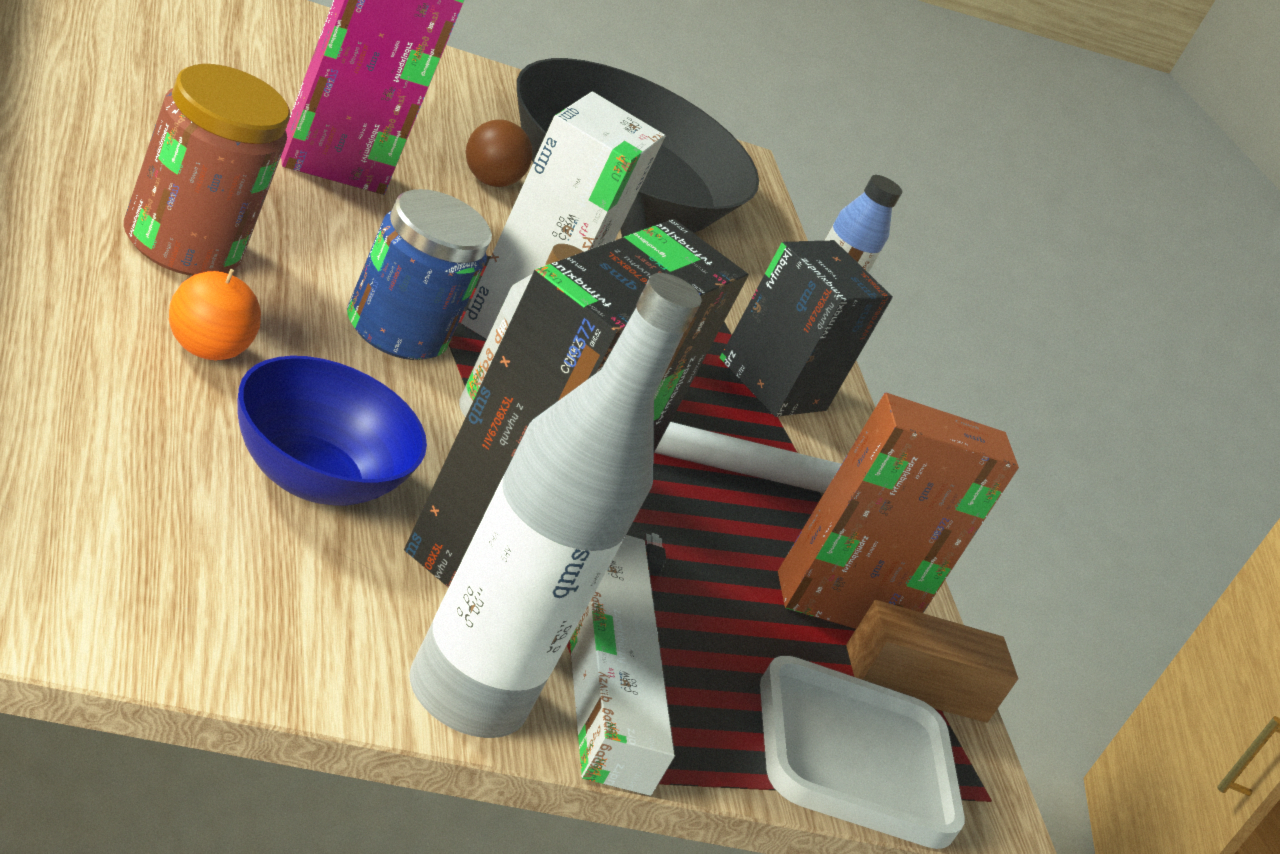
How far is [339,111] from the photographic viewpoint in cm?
161.0

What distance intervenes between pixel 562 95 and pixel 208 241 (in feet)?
1.859

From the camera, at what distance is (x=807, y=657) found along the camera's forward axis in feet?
4.587

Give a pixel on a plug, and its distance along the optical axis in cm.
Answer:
[655, 553], 139.5 cm

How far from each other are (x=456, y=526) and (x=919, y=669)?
33.9cm

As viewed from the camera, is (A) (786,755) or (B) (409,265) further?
(B) (409,265)

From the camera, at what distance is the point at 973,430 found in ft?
4.557

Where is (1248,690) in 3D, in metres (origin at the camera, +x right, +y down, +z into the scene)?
(0.695, 0.301, 2.346)

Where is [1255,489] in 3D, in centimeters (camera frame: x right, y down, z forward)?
(107.6, 10.9, 359.2)

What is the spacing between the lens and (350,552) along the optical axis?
50.62 inches

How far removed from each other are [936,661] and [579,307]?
0.385 meters

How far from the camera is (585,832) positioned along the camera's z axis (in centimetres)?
220.8

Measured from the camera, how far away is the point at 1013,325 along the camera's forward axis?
371.5 centimetres

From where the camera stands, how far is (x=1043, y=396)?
11.592 ft

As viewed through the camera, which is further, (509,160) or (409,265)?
(509,160)

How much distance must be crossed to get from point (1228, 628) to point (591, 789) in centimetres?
144.4

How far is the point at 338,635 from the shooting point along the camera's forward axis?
122.0 centimetres

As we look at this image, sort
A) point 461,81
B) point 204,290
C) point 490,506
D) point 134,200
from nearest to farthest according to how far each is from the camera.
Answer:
point 490,506
point 204,290
point 134,200
point 461,81

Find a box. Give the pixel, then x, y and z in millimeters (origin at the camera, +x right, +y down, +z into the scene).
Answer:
(896, 513), at (174, 59, 1391)
